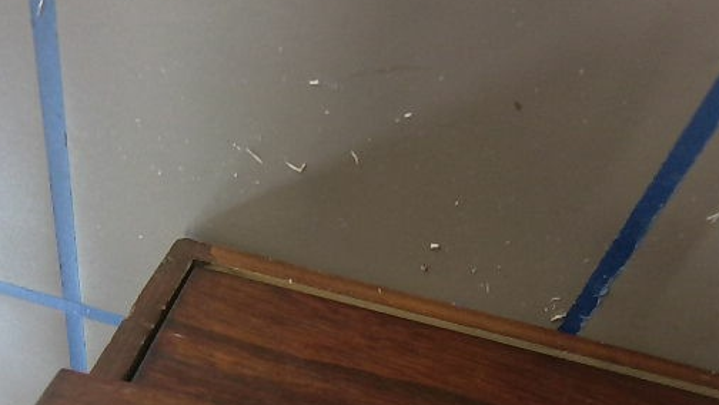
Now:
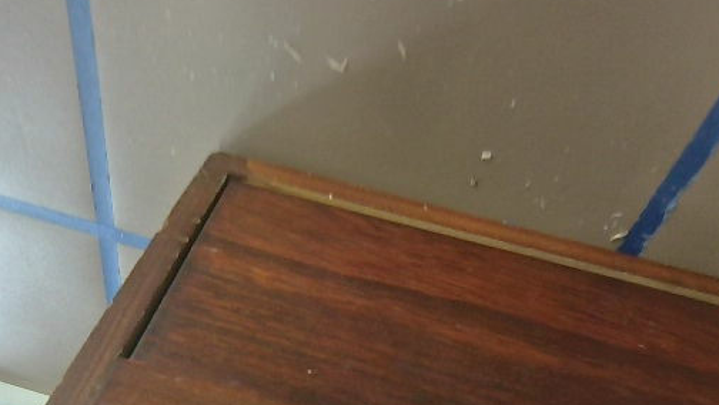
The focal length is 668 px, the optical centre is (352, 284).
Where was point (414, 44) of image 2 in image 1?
[366, 148]
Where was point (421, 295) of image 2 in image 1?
[375, 378]
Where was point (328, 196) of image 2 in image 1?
[288, 280]
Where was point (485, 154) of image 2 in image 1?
[433, 245]
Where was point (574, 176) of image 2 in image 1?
[515, 264]
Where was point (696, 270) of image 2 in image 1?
[630, 347]
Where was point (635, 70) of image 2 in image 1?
[565, 175]
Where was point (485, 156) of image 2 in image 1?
[434, 246]
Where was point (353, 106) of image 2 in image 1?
[311, 199]
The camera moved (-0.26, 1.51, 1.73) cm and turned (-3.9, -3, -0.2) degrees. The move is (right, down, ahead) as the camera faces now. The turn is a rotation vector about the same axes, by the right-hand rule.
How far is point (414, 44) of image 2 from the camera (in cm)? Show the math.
Same point in image 1: (366, 148)
Lens distortion: small
With the camera's turn undone = (366, 148) rotated by (3.9, 3, 0.2) degrees = (402, 100)
Parallax in y = 100 − 44 = 56 px
Pixels from centre = 100 − 284 = -184 px
Depth = (focal length × move down − pixels from centre × move ahead) / parallax = (668 × 1.51 − (-184) × 1.73) / 56 = (1008.68 − (-318.32)) / 56 = 1327 / 56 = 23.7 cm
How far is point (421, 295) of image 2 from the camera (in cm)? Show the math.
Same point in image 1: (375, 378)
Lens distortion: small
With the camera's turn undone = (375, 378) rotated by (3.9, 3, 0.2) degrees = (410, 332)
Parallax in y = 332 − 295 = 37 px
Pixels from centre = 332 − 284 = 48 px
Depth = (focal length × move down − pixels from centre × move ahead) / parallax = (668 × 1.51 − 48 × 1.73) / 37 = (1008.68 − 83.04) / 37 = 925.64 / 37 = 25.0 cm
